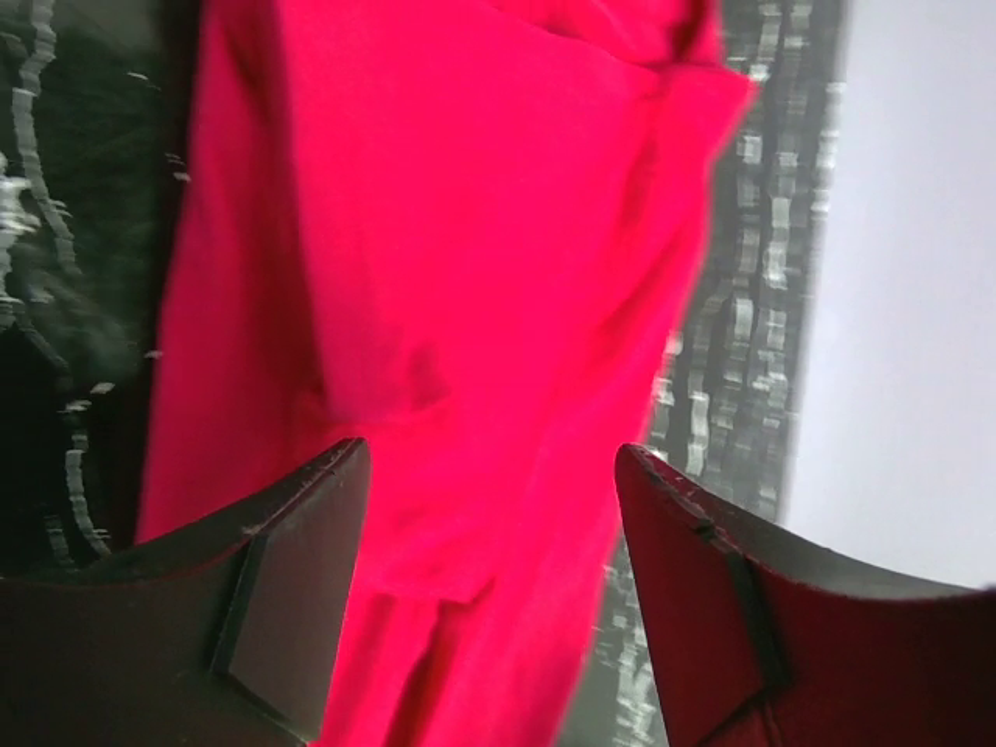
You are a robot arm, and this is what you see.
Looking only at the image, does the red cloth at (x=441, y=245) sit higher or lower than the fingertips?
higher

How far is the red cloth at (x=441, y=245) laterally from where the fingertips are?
1.5 cm left

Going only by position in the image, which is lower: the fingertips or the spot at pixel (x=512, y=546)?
the spot at pixel (x=512, y=546)

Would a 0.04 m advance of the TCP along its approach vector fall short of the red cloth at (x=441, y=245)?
yes

